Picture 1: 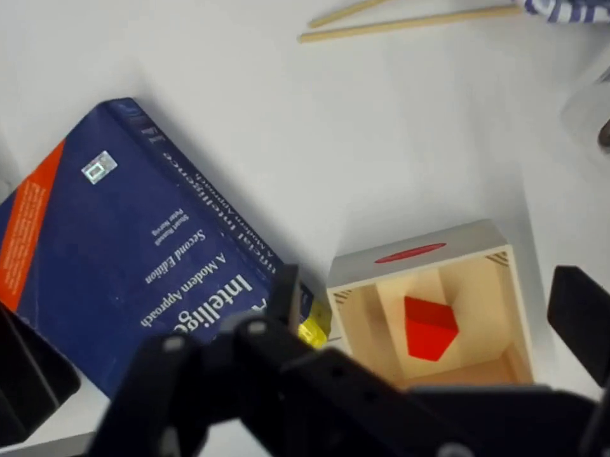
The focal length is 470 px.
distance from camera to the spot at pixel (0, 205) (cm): 38.1
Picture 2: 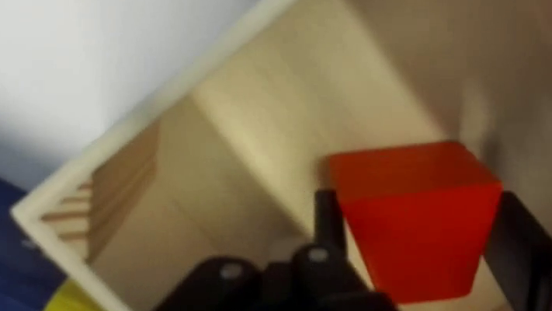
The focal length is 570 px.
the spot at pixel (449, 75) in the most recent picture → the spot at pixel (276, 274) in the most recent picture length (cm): 8.5
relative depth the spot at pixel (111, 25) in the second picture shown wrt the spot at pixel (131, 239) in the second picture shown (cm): 2.8
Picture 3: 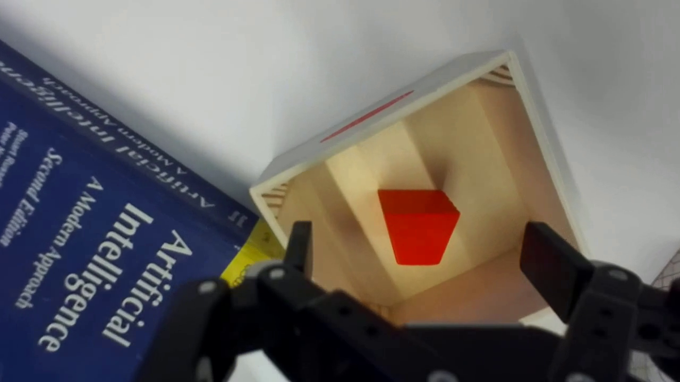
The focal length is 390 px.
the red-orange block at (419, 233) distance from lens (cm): 22.0
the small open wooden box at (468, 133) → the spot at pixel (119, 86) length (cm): 20.7
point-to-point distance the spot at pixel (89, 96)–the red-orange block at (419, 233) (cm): 20.8
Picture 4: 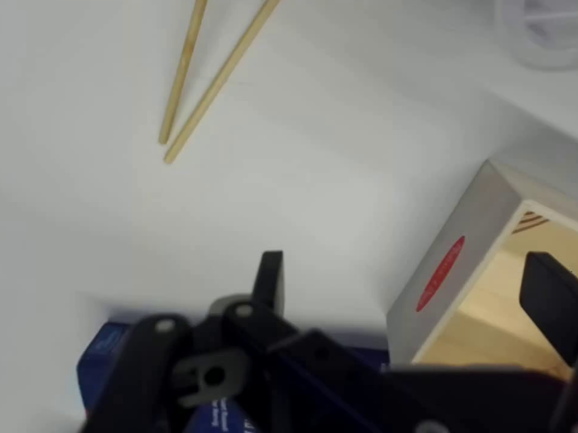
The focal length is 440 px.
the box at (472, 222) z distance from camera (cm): 23.8
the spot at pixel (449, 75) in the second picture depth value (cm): 17.0
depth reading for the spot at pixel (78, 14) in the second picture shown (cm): 17.0
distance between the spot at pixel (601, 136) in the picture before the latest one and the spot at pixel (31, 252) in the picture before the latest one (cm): 32.8
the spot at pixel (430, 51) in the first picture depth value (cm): 33.5
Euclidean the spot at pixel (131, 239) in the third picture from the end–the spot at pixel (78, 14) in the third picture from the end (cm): 7.1
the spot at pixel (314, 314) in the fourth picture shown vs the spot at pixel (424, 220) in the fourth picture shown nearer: spot at pixel (424, 220) in the fourth picture shown
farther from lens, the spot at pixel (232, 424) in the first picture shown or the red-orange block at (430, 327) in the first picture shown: spot at pixel (232, 424) in the first picture shown
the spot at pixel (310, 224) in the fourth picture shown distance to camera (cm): 28.5
